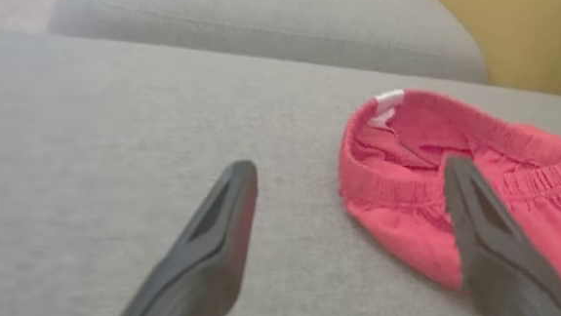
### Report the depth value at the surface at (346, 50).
56.9 cm.

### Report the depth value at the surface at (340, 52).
56.8 cm.

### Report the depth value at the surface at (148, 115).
29.4 cm.

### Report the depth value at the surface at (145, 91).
31.7 cm.

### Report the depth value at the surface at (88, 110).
28.9 cm.

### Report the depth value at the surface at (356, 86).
38.6 cm.

